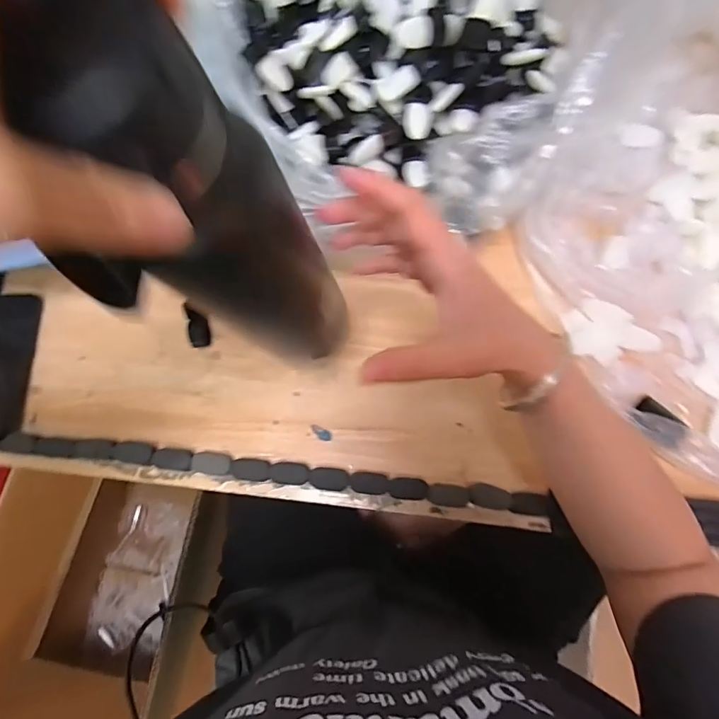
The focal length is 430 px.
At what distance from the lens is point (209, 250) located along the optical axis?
0.165m

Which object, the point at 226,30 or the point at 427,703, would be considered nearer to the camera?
the point at 427,703

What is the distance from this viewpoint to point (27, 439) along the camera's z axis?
1.365ft

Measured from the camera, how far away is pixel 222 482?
1.377ft

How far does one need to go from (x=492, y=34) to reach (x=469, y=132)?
8.6cm

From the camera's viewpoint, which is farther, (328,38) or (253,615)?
(253,615)

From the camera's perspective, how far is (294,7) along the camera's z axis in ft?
1.458

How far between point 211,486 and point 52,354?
0.748 feet

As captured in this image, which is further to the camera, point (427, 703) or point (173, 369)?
point (173, 369)

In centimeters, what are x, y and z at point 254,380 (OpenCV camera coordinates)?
(-10.9, 2.2, 44.3)

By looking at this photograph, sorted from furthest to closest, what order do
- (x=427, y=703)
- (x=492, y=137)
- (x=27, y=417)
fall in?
(x=27, y=417), (x=492, y=137), (x=427, y=703)

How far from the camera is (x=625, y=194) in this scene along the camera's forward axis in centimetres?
48.1

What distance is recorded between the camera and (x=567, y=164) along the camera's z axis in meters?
0.443

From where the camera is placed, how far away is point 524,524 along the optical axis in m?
0.404

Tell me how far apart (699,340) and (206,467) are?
1.671 feet

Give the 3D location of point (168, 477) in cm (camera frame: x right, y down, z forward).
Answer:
(-18.8, 11.6, 42.0)

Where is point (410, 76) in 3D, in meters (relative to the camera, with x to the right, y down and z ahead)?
(0.047, -0.264, 0.399)

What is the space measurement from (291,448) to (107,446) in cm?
17.5

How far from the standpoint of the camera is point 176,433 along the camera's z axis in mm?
438

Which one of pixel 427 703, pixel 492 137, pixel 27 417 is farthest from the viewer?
pixel 27 417

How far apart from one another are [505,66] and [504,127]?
6.2 cm

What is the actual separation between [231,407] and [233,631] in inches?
9.24

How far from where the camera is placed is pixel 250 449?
1.413 feet
